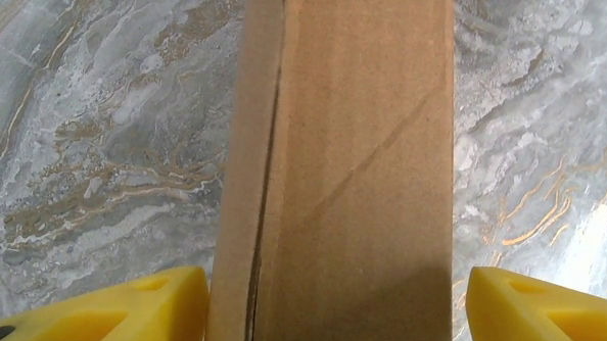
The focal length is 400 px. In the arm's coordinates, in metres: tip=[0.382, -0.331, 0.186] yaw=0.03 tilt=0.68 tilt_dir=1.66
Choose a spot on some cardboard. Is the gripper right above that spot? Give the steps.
Cardboard: at (330, 286)
Where the gripper would land: (337, 290)
Error right in the picture ≈ -0.001 m
Error up in the picture ≈ 0.002 m
Picture right, in the arm's axes = (cos(yaw), sin(yaw)) = (cos(0.03), sin(0.03)) = (1.000, 0.030)
Picture up, in the arm's axes = (-sin(yaw), cos(yaw)) = (-0.030, 1.000)
Move = error right × picture right + error up × picture up = -0.001 × (1.000, 0.030) + 0.002 × (-0.030, 1.000) = (-0.001, 0.002) m
Target = tip + move = (0.382, -0.331) + (-0.001, 0.002) = (0.381, -0.329) m
Distance to move = √((-0.001)² + 0.002²) = 0.002 m
Lined up (within 0.02 m)? 0.002 < 0.02, so yes
